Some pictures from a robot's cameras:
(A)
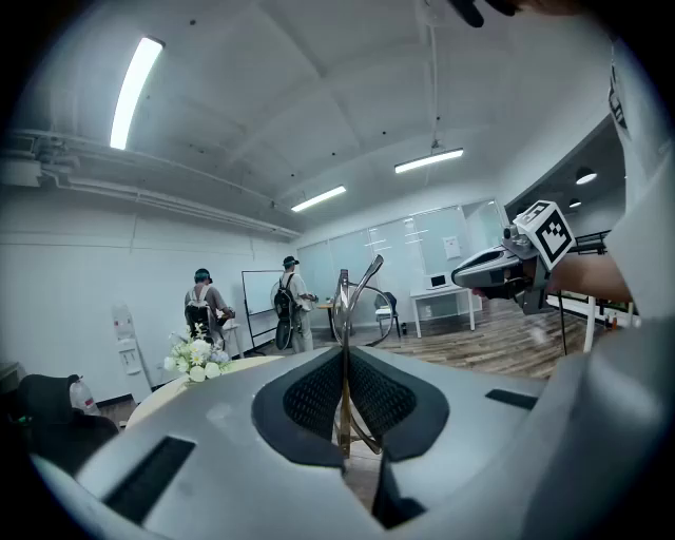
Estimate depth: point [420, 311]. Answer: 3.11 metres
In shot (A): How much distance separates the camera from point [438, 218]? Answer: 3.06 metres
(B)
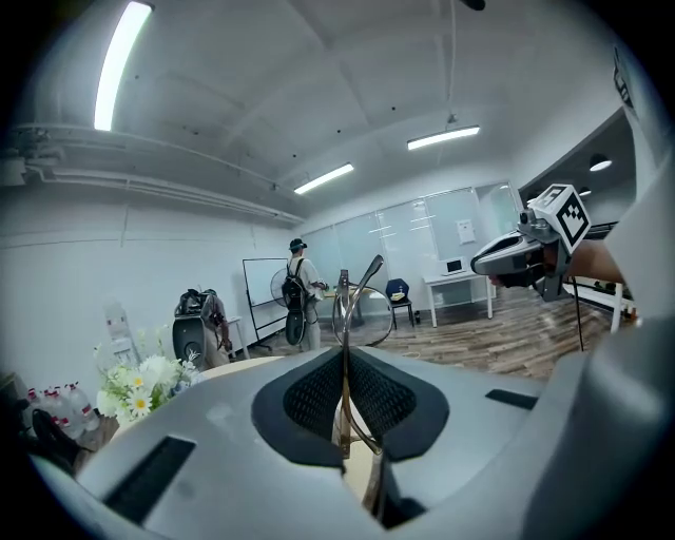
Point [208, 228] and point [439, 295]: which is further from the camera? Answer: point [439, 295]
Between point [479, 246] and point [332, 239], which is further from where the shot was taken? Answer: point [332, 239]
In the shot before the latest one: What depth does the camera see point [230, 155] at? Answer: 2.11 metres
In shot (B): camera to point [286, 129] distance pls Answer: 2.08 metres
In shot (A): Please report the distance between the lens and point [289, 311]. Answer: 2.22 metres
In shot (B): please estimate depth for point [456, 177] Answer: 2.63 metres
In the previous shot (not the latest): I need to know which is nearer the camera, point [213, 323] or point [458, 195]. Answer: point [213, 323]
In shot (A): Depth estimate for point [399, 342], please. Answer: 2.40 metres
